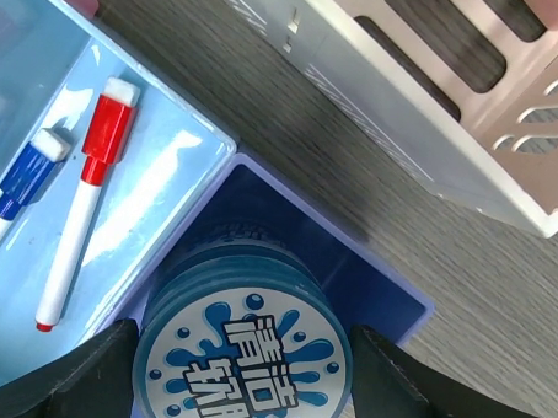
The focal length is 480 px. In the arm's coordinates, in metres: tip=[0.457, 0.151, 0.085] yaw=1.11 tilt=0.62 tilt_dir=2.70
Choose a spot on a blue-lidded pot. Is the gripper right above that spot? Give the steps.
Blue-lidded pot: pixel (242, 376)
Going straight down, the gripper lands at: (244, 333)
Error right in the picture: about 0.000 m
Error up in the picture: about -0.004 m
Picture right, in the arm's axes = (cos(yaw), sin(yaw)) = (cos(1.11), sin(1.11)) = (0.445, 0.896)
Picture up, in the arm's axes = (-sin(yaw), cos(yaw)) = (-0.896, 0.445)
Move = error right * picture right + error up * picture up = 0.000 * (0.445, 0.896) + (-0.004) * (-0.896, 0.445) = (0.004, -0.002) m
New position = tip + move = (0.457, 0.151) + (0.004, -0.002) = (0.461, 0.149) m
Distance to move = sqrt(0.004^2 + (-0.002)^2) = 0.004 m
Lined up (within 0.02 m)? 0.004 < 0.02, so yes
